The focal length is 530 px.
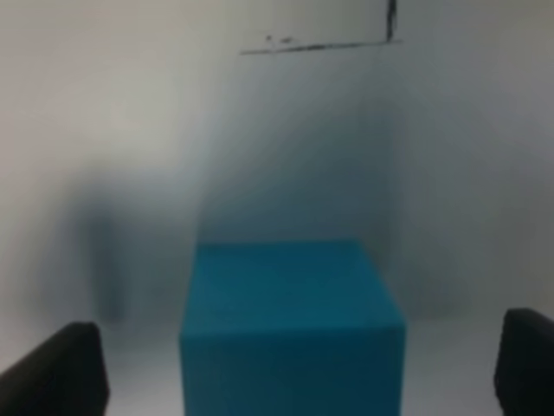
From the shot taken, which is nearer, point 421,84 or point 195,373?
point 195,373

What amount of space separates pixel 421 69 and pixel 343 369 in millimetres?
69

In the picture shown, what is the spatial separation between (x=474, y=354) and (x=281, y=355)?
0.236 ft

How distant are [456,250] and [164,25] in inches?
3.52

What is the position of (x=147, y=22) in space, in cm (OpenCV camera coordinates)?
(-2.9, -4.1, 11.7)

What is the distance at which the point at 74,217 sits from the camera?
126 mm

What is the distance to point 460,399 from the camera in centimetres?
15.0

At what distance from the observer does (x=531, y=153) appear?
0.131 m

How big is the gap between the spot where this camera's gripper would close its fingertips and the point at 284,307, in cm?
1.8

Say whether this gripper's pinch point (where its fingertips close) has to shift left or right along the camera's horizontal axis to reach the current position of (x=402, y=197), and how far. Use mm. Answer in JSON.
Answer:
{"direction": "right", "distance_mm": 29}

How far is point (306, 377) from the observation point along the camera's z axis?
0.100 m

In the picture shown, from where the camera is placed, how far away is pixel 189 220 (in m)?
0.129

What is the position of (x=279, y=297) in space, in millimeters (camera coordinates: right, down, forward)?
(0, 18, 109)

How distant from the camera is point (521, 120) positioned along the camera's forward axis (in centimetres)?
12.8

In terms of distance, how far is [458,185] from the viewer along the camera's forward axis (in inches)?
5.16

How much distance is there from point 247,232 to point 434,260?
49 millimetres

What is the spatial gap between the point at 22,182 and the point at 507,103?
0.376ft

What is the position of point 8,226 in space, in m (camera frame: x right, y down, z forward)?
(-0.063, 0.004, 0.124)

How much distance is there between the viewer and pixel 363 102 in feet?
0.406

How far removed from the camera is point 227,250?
0.133m

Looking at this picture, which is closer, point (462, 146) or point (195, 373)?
point (195, 373)

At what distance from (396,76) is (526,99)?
32 mm

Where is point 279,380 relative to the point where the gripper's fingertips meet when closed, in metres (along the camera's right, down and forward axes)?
(-0.002, 0.002, -0.020)

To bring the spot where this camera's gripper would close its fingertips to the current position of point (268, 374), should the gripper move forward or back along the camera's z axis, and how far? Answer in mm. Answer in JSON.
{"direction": "back", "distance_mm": 21}
